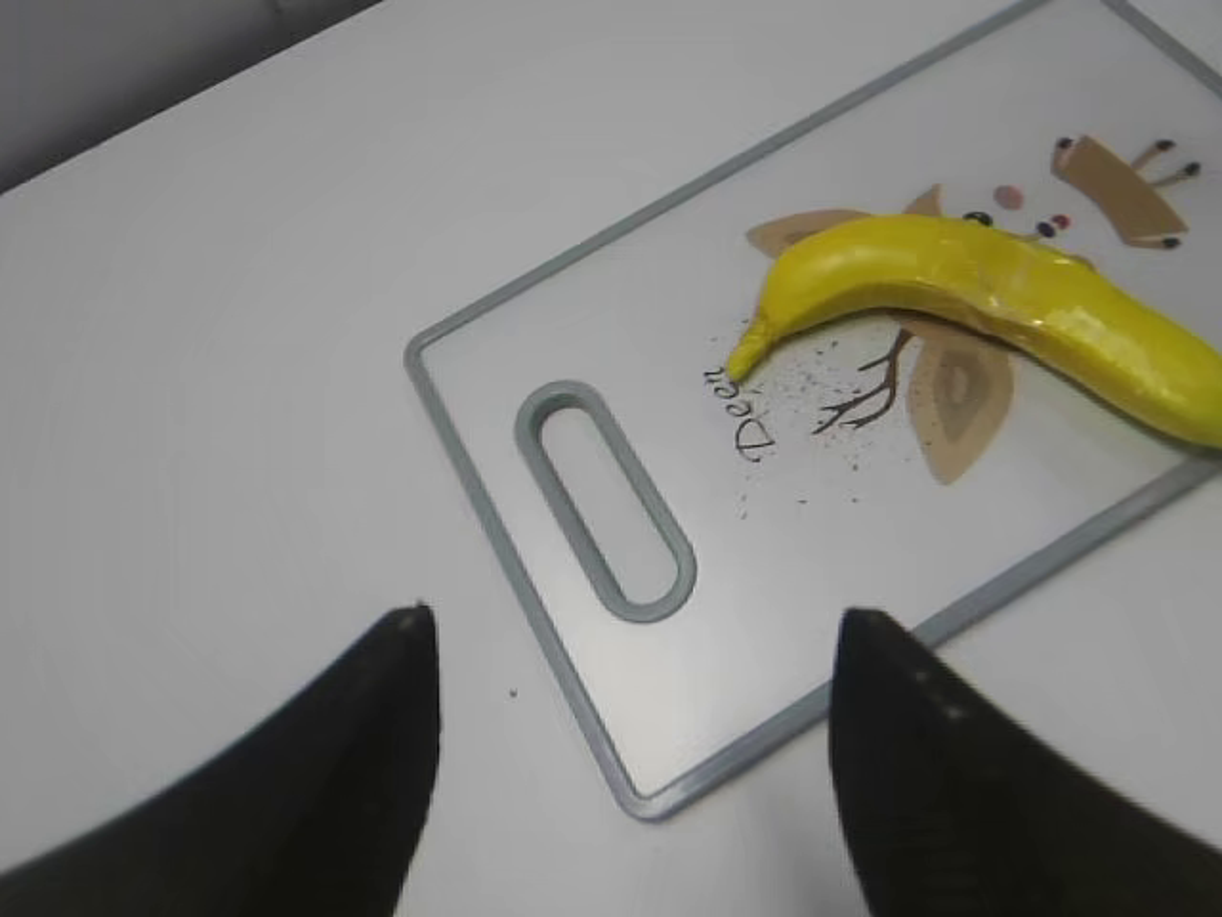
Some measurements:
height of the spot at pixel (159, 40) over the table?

approximately 1.9 centimetres

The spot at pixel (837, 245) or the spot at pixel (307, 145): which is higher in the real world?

the spot at pixel (837, 245)

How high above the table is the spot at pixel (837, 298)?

approximately 2.6 centimetres

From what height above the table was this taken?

approximately 35.2 centimetres

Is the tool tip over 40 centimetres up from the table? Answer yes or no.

no

